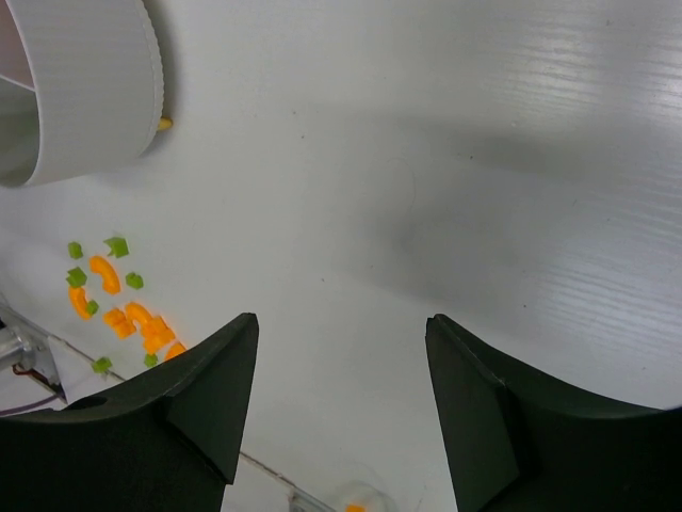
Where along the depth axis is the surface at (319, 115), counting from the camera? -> Depth: 24.1 centimetres.
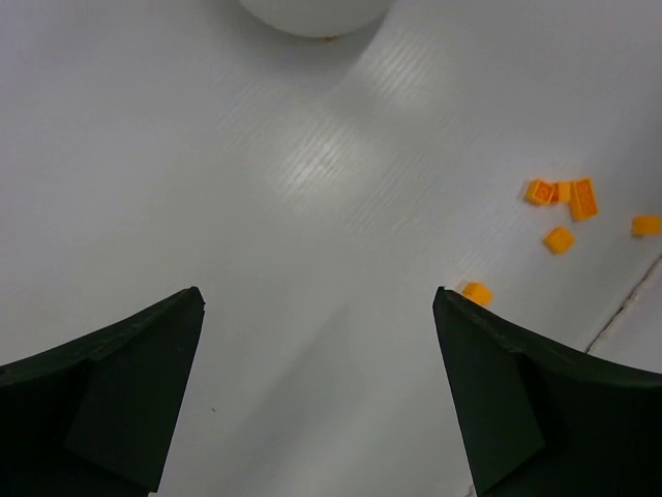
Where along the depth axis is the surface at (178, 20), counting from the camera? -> Depth: 28.6 centimetres.
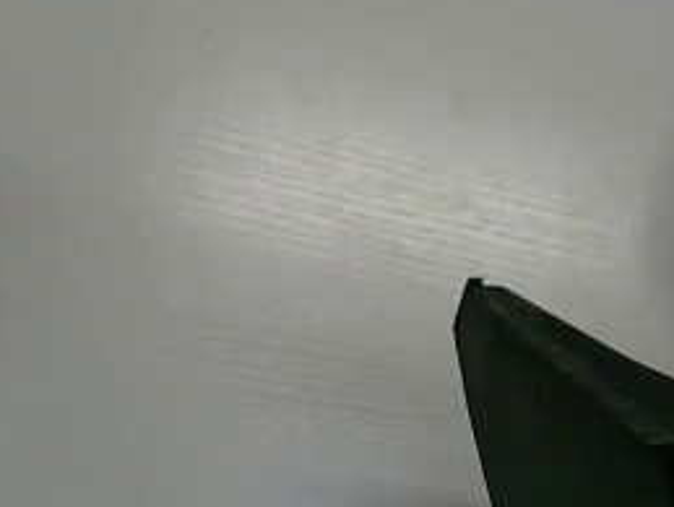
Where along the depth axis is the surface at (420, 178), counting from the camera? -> Depth: 42.1 centimetres.
